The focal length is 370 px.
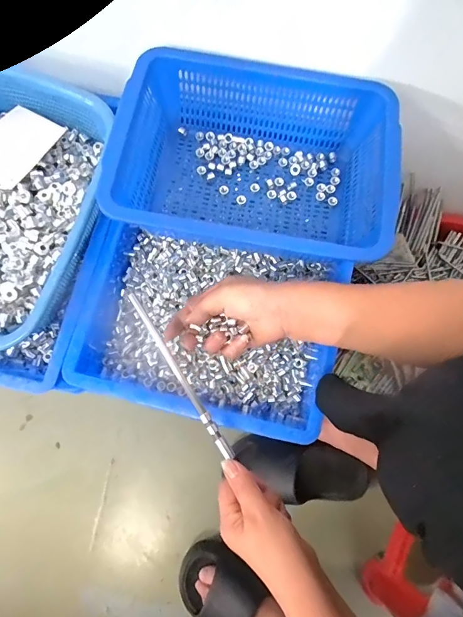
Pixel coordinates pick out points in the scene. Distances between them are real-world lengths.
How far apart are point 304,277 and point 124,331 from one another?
0.252 meters

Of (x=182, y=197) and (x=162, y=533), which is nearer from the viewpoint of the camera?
(x=182, y=197)

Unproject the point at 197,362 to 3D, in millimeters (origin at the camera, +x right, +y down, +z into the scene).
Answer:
(-44, 68, 473)

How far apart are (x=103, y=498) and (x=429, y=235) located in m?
0.768

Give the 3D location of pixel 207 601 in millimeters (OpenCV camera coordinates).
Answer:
(-37, 466, 593)

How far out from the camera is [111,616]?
65.6cm

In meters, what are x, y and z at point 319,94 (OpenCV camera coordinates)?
(0.107, -0.259, 0.450)

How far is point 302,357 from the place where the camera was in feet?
1.565

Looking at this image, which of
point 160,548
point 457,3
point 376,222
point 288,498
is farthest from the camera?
point 160,548

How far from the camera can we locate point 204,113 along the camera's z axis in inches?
19.56

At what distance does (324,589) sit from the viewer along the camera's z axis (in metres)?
0.319

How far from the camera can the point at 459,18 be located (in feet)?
1.534

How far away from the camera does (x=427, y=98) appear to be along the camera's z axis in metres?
0.482

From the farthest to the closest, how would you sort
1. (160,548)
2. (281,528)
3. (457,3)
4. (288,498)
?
(160,548), (288,498), (457,3), (281,528)

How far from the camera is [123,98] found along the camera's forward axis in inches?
16.13

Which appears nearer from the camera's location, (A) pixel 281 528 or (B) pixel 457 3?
(A) pixel 281 528

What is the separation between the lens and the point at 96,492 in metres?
0.718

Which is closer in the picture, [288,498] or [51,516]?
[288,498]

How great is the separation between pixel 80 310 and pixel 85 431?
1.220 ft

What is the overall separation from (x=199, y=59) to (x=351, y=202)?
0.820ft

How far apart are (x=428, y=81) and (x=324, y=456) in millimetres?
618

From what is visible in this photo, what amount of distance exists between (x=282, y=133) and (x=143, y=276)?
27.0 centimetres

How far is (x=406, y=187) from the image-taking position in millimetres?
608
